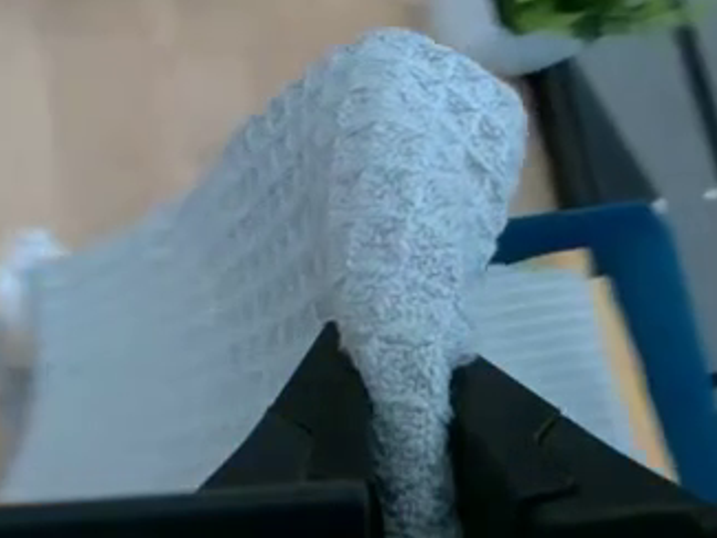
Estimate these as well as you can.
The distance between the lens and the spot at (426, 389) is 8.4 cm.
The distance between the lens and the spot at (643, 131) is 164.5 cm.
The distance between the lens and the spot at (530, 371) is 28.3 cm.
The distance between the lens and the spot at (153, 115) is 32.2 cm.
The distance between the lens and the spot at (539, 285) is 29.4 cm.
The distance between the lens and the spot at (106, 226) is 30.4 cm.
